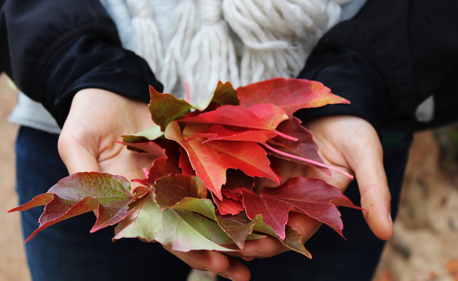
Looking at the green leaf at (84, 199) and the surface at (352, 144), the camera sits closer to the green leaf at (84, 199).
The estimated depth of the pile of autumn leaves from the camera is 33.2 cm.
The distance from the camera to the surface at (403, 105) is 42.1 cm.
Between the pile of autumn leaves at (210, 171) and the green leaf at (84, 199), the distance is 8.5 cm.
distance from the surface at (213, 46) to the surface at (352, 144) is roughly 15.0 cm
The surface at (31, 36) sits 39.7 cm from the camera.
The estimated depth of the surface at (213, 46) from the camera is 42.3 cm.
Measured in 3D, the distance from the surface at (403, 105) to the surface at (31, 36) is 31.8 cm.
